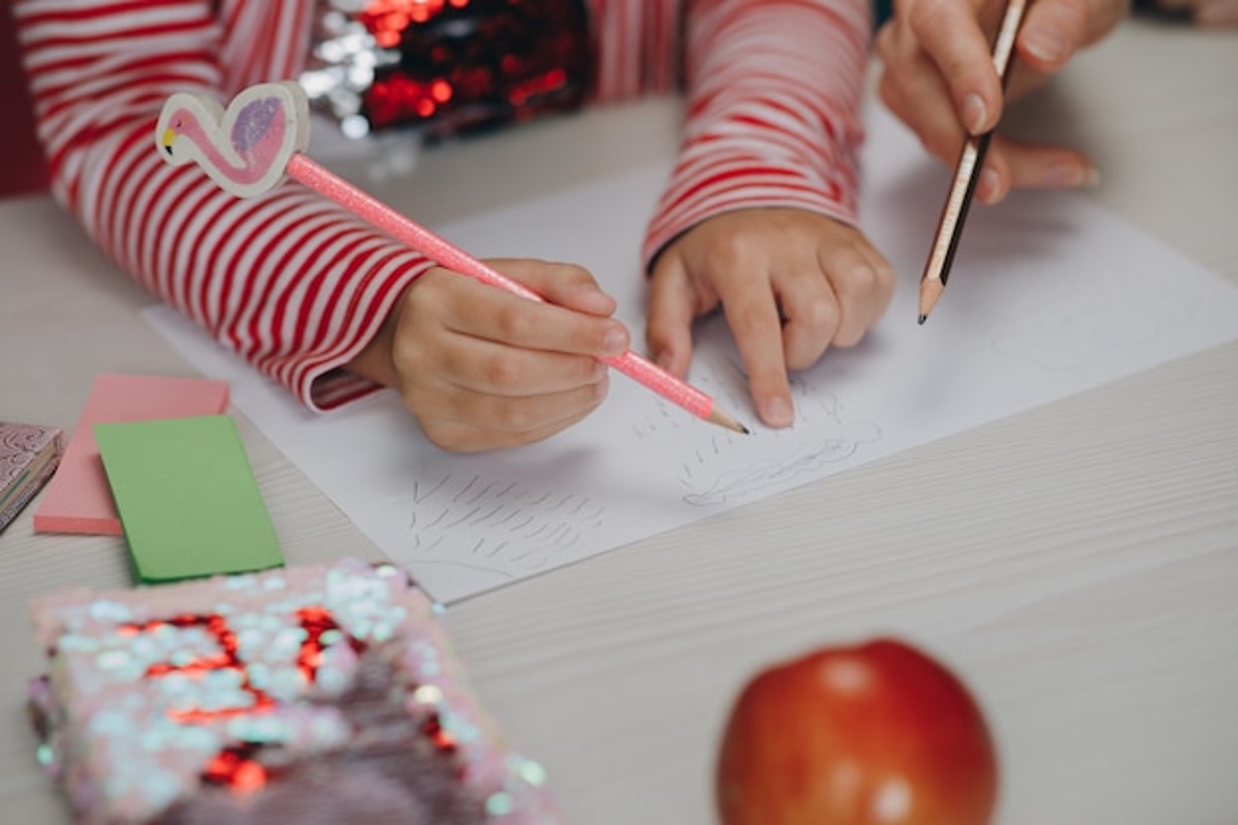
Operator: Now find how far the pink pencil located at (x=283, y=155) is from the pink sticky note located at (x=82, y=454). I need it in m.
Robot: ~0.122 m
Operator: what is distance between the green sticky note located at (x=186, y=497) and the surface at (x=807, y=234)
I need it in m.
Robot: ~0.236 m
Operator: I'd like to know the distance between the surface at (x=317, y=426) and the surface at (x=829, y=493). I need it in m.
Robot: ~0.168 m
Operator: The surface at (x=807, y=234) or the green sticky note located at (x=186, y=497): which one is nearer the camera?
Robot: the green sticky note located at (x=186, y=497)
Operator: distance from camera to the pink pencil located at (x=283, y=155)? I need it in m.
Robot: ~0.623 m
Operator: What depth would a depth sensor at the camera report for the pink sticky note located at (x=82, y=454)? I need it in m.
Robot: ~0.671 m
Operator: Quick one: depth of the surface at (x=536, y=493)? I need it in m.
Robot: ~0.667 m
